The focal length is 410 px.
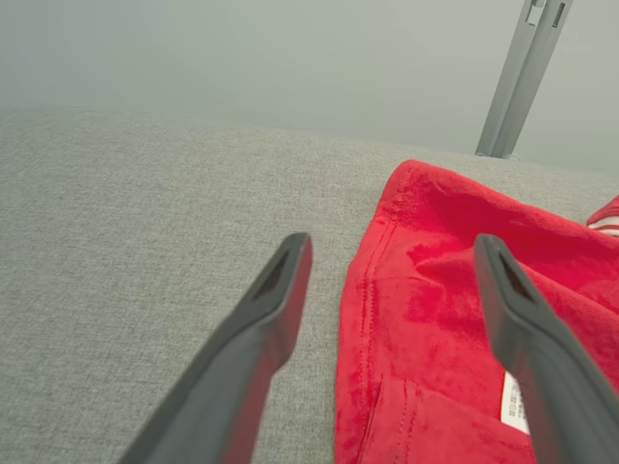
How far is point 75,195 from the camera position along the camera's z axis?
0.294 m

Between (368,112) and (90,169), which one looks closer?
(90,169)

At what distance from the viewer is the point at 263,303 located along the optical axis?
3.32 inches

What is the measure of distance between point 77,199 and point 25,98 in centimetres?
60.0

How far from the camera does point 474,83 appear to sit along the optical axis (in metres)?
0.639

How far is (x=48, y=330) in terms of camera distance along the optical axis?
0.685 ft

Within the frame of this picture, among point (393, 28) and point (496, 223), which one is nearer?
point (496, 223)

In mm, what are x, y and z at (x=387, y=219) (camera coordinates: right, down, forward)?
(52, -8, 270)

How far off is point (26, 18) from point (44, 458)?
2.396 feet

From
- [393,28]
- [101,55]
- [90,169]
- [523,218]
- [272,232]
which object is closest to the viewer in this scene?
[523,218]

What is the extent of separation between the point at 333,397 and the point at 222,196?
0.170 m

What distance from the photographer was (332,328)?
0.213 m

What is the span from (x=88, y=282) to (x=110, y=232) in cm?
4.3

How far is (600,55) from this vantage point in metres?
0.591

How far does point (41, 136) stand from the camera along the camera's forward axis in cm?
36.7

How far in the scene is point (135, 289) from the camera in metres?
0.230

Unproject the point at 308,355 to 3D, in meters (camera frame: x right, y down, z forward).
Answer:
(0.000, 0.060, 0.201)

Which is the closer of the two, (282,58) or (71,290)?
(71,290)

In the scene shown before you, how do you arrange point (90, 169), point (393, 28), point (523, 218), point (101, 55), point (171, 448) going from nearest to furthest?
1. point (171, 448)
2. point (523, 218)
3. point (90, 169)
4. point (393, 28)
5. point (101, 55)

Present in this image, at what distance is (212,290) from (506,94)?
2.049 ft

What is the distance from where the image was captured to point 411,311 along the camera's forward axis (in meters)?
0.215

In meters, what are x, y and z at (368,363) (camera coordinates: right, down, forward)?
(0.027, 0.062, 0.190)

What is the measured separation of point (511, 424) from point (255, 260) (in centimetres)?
16.1
